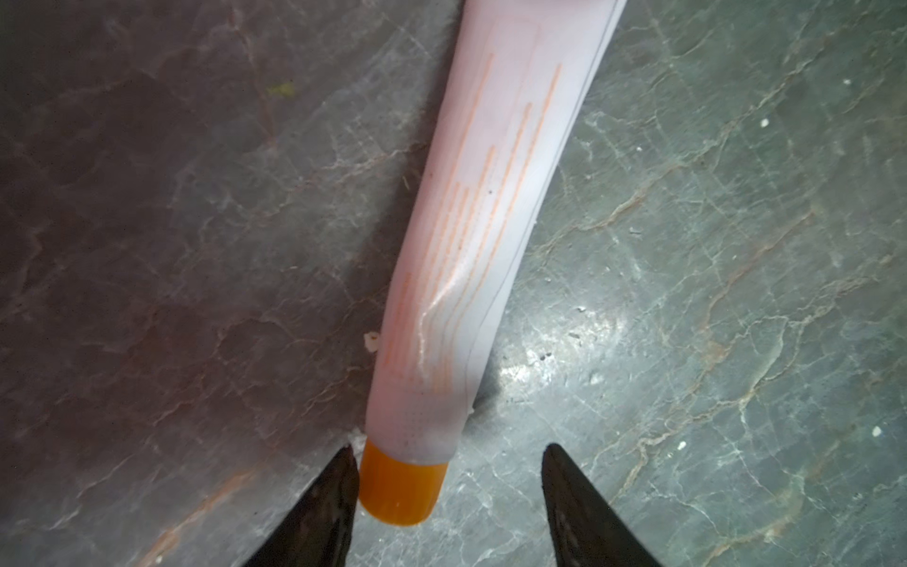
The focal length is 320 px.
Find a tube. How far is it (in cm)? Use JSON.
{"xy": [530, 46], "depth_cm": 9.1}
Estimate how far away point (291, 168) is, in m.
0.105
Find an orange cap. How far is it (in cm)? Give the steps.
Pixel: (398, 487)
Edges: (386, 522), (404, 463)
Span in pixels = sqrt((404 - 386)**2 + (522 - 463)**2) = 62 px
Real span ~ 1.8 cm
Depth = focal length * real span / span in pixels = 320 * 1.8 / 62 = 9.3 cm
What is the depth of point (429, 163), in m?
0.102
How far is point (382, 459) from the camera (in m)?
0.097
